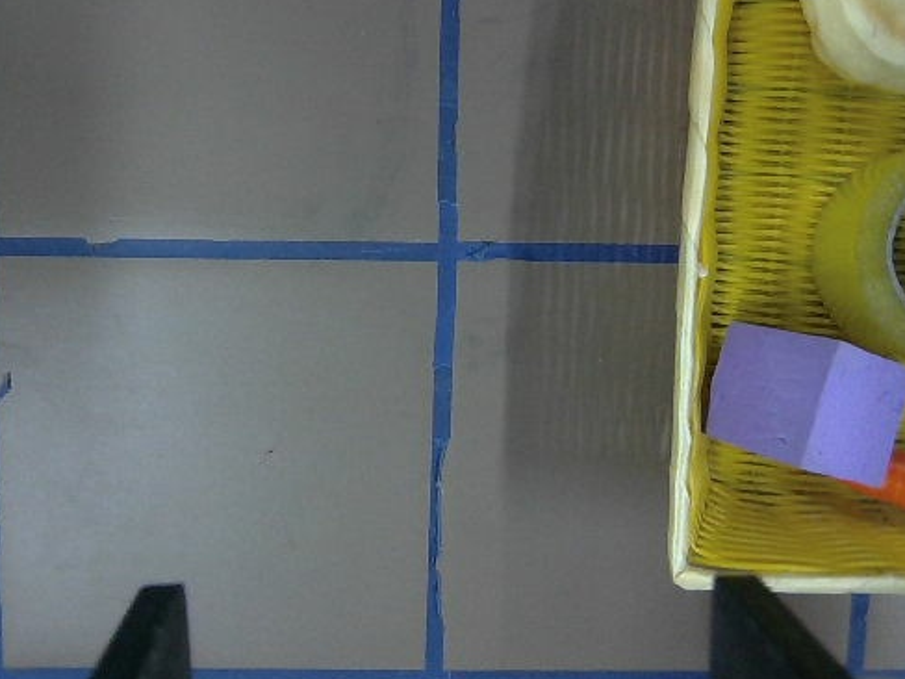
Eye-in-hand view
Operator: What move in the plane at right angles to the fingers makes the tool tip face the tape at (865, 295) head-on?
Robot: right: 21.3 cm, then up: 3.0 cm
Operator: how far ahead along the gripper direction is the tape at (865, 295)
Robot: 24.8 cm
